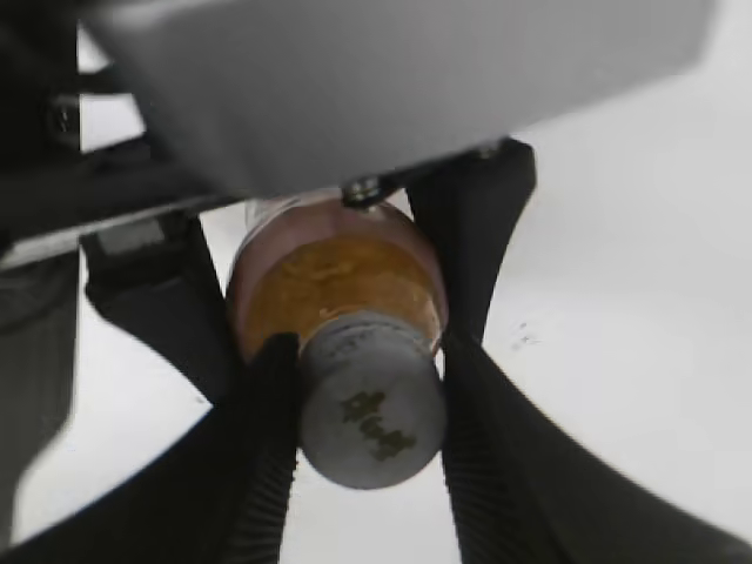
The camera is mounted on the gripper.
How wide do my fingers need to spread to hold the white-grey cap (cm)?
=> 2.5 centimetres
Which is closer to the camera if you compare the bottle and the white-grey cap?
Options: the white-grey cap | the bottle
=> the white-grey cap
